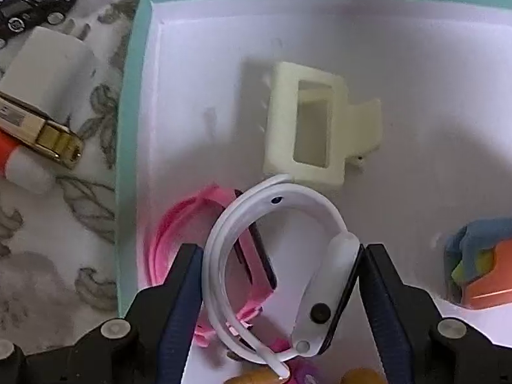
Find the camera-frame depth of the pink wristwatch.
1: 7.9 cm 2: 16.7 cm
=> 2: 16.7 cm
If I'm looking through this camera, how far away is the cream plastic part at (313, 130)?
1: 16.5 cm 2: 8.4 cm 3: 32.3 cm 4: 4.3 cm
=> 1: 16.5 cm
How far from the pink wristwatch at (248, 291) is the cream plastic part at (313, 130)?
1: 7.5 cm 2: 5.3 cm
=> 1: 7.5 cm
